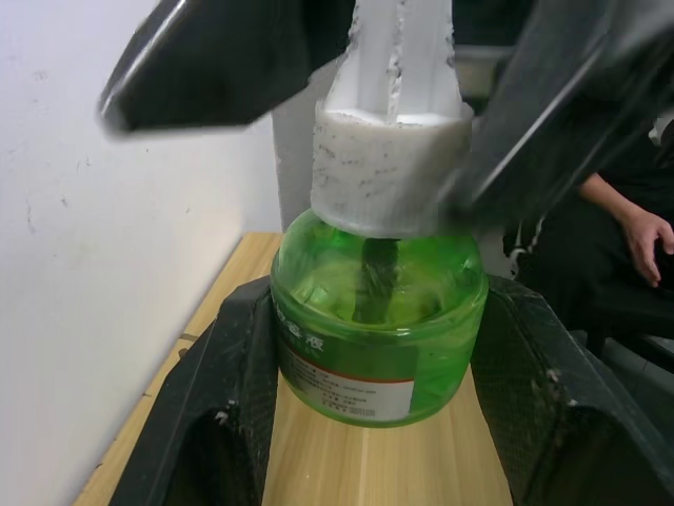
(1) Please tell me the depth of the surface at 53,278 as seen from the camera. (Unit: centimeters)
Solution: 25.6
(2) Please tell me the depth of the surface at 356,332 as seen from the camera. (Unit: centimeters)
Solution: 6.5
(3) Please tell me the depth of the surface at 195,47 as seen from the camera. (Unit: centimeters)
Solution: 6.2
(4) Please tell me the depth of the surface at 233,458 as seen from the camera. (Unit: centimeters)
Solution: 5.9
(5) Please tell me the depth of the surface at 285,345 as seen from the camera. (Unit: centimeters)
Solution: 7.6
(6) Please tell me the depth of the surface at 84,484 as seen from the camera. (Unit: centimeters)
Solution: 29.0
